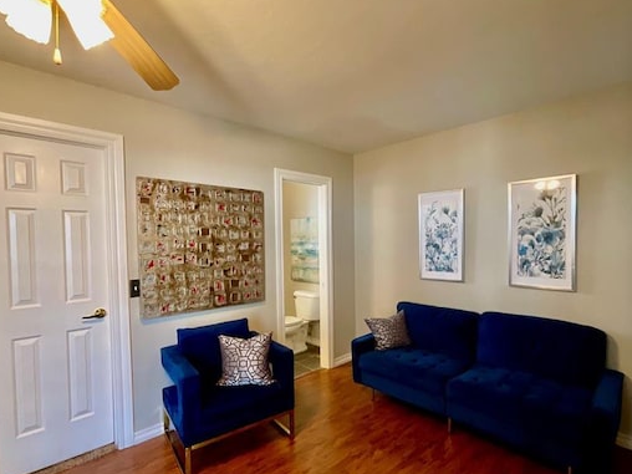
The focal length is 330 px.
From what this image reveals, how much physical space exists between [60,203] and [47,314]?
70cm

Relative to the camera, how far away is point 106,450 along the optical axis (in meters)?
2.25

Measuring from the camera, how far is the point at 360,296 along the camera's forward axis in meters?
3.96

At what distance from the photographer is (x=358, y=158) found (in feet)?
13.1

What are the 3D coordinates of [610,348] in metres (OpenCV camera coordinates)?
(2.04, 0.78, 2.23)

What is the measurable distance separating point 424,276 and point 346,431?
162cm

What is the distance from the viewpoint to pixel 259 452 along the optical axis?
2208 millimetres

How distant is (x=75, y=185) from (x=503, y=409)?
122 inches

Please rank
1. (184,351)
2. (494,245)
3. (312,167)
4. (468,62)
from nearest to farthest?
(468,62) → (184,351) → (494,245) → (312,167)

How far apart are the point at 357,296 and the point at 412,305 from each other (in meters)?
0.88

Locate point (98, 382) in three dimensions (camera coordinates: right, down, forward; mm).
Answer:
(-1475, 997, 2273)

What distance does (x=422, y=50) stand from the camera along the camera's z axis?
185 cm

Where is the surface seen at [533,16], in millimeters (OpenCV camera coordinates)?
(1022, -1029, 1583)

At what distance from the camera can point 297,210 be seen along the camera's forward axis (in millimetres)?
4580

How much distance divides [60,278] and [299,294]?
2.65 m

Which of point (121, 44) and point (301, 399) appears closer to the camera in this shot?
point (121, 44)

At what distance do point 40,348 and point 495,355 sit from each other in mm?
3156

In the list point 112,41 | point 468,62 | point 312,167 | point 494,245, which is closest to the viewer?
point 112,41

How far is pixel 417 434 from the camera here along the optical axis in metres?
2.37

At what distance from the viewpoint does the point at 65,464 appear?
211 centimetres

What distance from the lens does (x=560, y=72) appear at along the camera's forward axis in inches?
82.4

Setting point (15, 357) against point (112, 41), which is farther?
point (15, 357)

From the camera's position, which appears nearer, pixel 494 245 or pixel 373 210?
pixel 494 245
